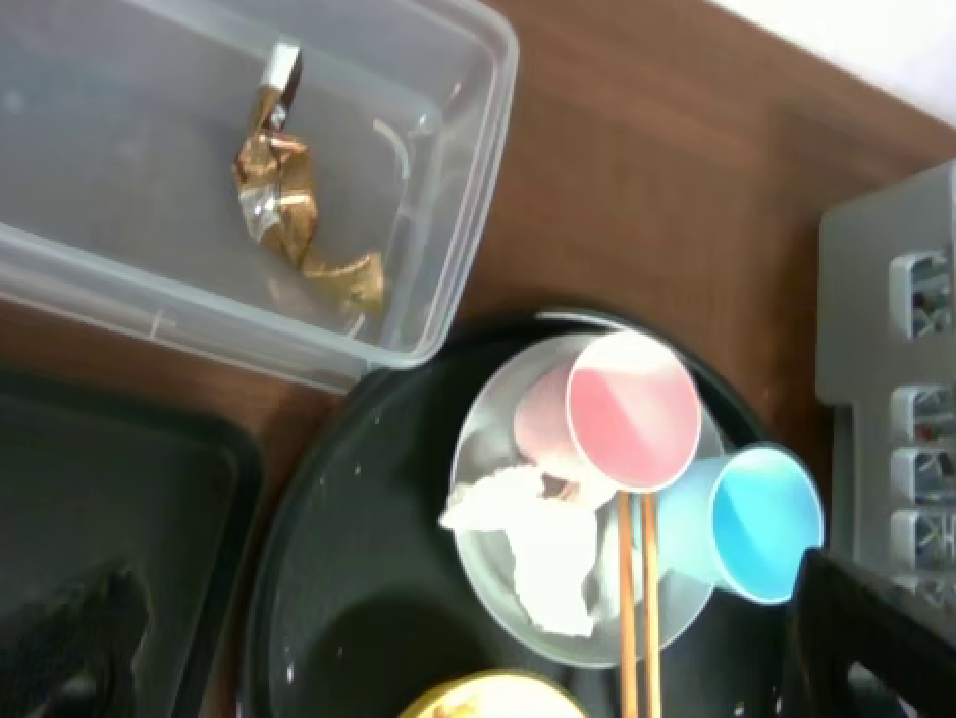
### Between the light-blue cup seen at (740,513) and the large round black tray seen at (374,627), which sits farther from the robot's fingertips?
the light-blue cup

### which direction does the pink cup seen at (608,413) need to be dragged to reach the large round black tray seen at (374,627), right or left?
left

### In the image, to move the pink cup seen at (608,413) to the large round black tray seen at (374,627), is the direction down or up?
down

